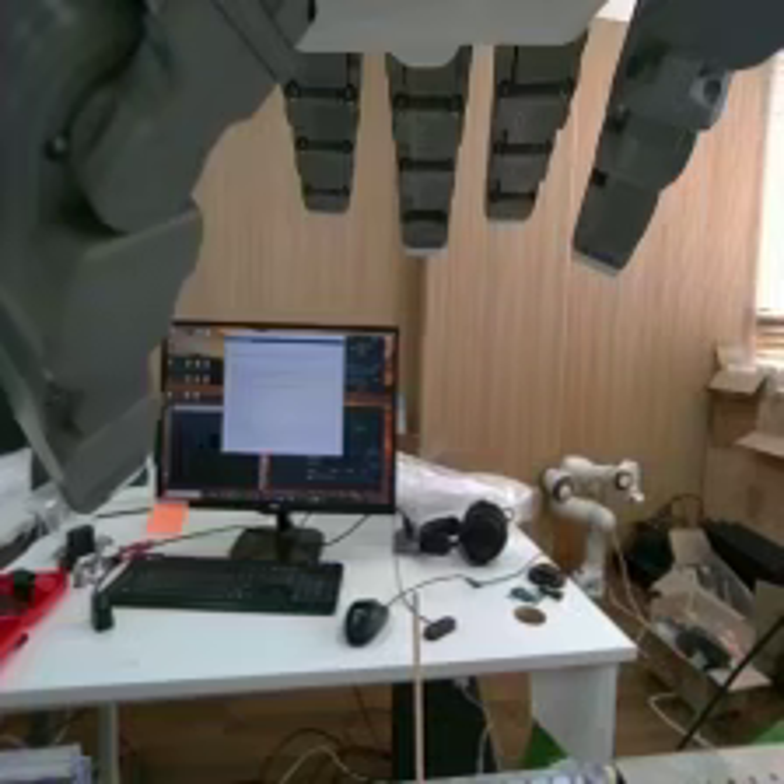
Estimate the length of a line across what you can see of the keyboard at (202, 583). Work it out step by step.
Actual size ≈ 42.2 cm
Opposite edges: (117, 579), (337, 590)
Apparent size = sqrt((337 - 117)^2 + (590 - 579)^2) = 220 px
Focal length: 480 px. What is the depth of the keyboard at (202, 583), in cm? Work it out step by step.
Depth = focal length * actual size / apparent size = 480 * 42.2 / 220 = 92.1 cm
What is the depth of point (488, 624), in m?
0.857
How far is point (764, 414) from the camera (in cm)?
269.3
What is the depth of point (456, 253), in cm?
261.8
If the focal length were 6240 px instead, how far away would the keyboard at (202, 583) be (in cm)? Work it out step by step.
Depth = focal length * actual size / apparent size = 6240 * 42.2 / 220 = 1196.9 cm
